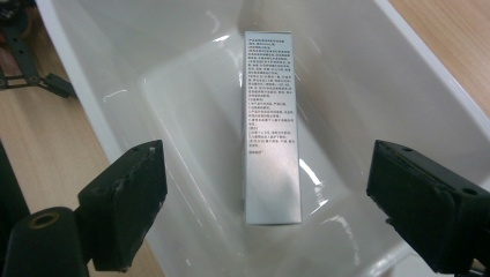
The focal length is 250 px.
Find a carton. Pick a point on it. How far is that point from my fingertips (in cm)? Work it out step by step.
Where the fingertips would meet: at (264, 152), depth ≈ 11.2 cm
Carton: at (269, 126), depth ≈ 16.7 cm
Forward = object depth − fingertip depth = 16.7 − 11.2 = 5.5 cm
Right of the fingertips ≈ 0.8 cm
Down from the fingertips ≈ -1.4 cm
Total distance = √(forward² + right² + down²) = √(5.5² + 0.8² + (-1.4)²) = 5.7 cm
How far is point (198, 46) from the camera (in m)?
0.280
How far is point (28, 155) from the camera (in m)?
0.253
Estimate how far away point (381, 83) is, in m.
0.189
